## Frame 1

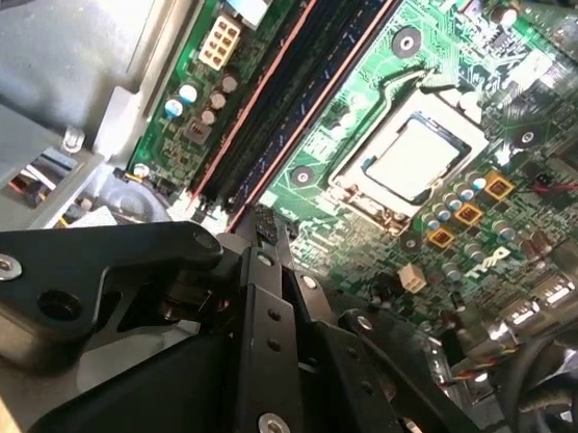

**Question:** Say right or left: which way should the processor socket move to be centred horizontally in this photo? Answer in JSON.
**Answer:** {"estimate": "left"}

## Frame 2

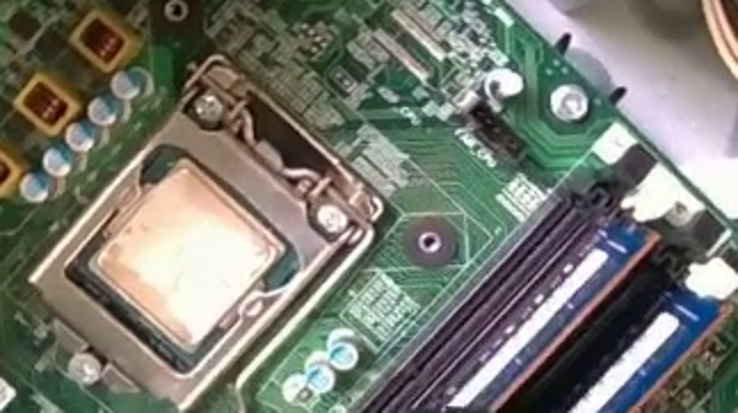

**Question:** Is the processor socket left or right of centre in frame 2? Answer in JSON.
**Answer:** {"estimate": "left"}

